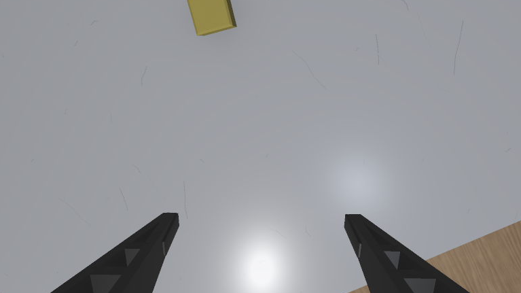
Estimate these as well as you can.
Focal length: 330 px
Test item: indicate whether the block is located left or right of the gripper.
Going by the photo, left.
Tell me how the hand must move, in its own frame, to be at the surface at (166, 45).
About 62 millimeters to the left, 51 millimeters up and 133 millimeters forward.
As the gripper's camera sees it, which way, up or down, to aim at the block?
Camera frame says up.
Compute the distance along the gripper's forward axis from the finger tips to the block.
Still 110 millimeters.
Determine whether the surface at (117, 185) is positioned to the right of the gripper in the frame.
nope
The surface at (393, 170) closer than 400 millimeters to the fingertips?
yep
